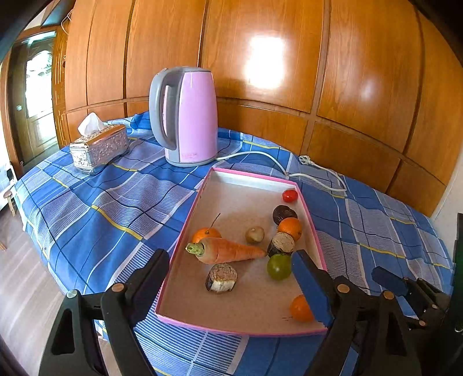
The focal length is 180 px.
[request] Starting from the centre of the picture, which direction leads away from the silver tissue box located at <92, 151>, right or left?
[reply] right
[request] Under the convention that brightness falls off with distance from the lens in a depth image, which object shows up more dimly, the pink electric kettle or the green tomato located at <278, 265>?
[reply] the pink electric kettle
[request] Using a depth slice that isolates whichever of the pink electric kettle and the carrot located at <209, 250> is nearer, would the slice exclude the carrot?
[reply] no
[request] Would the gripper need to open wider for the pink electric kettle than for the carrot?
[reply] yes
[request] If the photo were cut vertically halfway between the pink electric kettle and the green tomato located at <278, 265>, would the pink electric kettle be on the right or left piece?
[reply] left
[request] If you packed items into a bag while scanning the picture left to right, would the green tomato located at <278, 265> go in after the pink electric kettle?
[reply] yes
